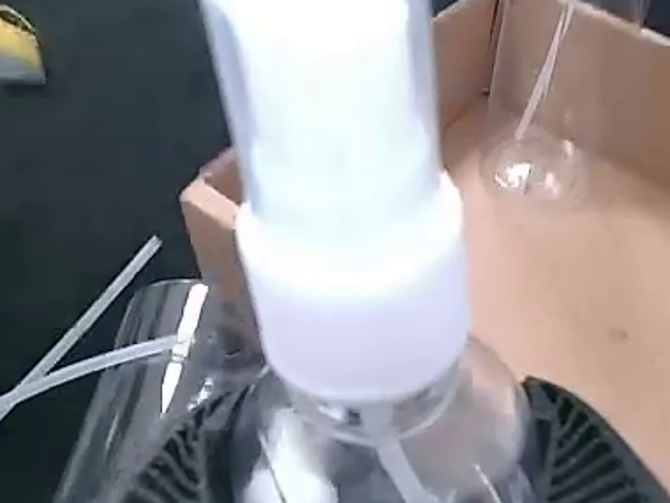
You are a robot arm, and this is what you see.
In this image, the depth of the spot at x=99, y=322 is roughly 24 cm.
From the lens, the spot at x=422, y=463 is about 10 cm away.
In camera coordinates, the spot at x=647, y=299 has a depth of 23 cm.
Relative to the camera, the spot at x=584, y=228 sits at a depth of 25 cm.
Out of the spot at x=475, y=135 and the spot at x=29, y=53, the one further from the camera is the spot at x=475, y=135.
